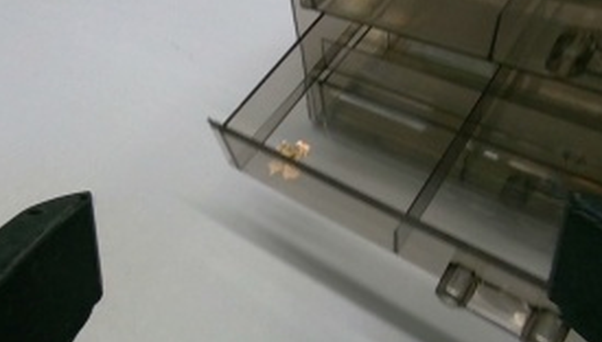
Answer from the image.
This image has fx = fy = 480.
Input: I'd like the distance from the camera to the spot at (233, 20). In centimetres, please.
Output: 32.3
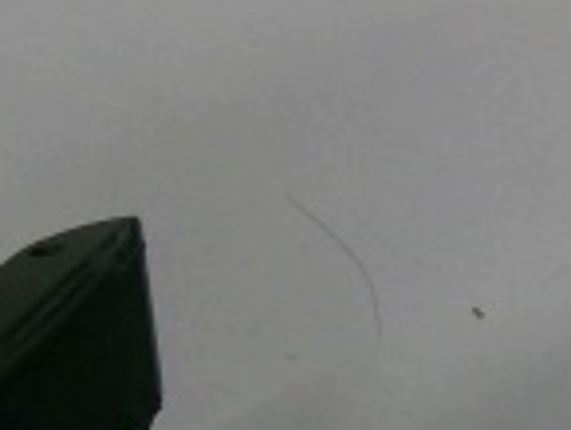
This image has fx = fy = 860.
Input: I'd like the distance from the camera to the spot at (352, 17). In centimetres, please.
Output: 17.5
